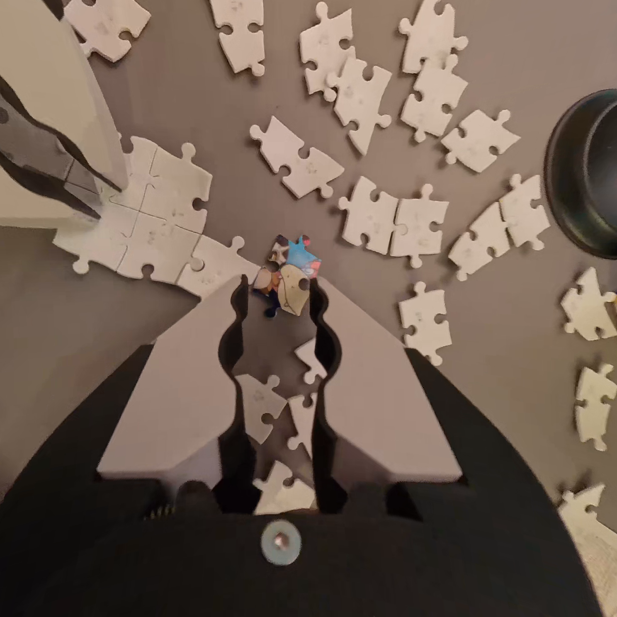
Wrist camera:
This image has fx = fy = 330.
<question>Tell me how far into the scene the spot at (193, 82) sits, measured from the camera. [inches]</question>
<answer>5.8</answer>
<question>Tell me how far into the scene the spot at (378, 246) sits, measured from the camera. [inches]</question>
<answer>6.6</answer>
<question>Tell me how far into the scene the black dish at (614, 177) sits, measured from the camera. [inches]</question>
<answer>7.4</answer>
<question>Tell me how far into the scene the spot at (348, 262) sits, measured from the camera. [inches]</question>
<answer>6.5</answer>
<question>Tell me how far into the scene the spot at (540, 20) sits, measured from the camera. [inches]</question>
<answer>7.4</answer>
<question>Tell me how far into the scene the spot at (338, 15) sits, measured from the camera. [inches]</question>
<answer>6.4</answer>
<question>the spot at (362, 112) further from lens than the spot at (511, 397)</question>
<answer>no</answer>
<question>How much distance lies between the black dish at (614, 177) and the spot at (193, 82), point to point (inches)?</question>
<answer>8.4</answer>
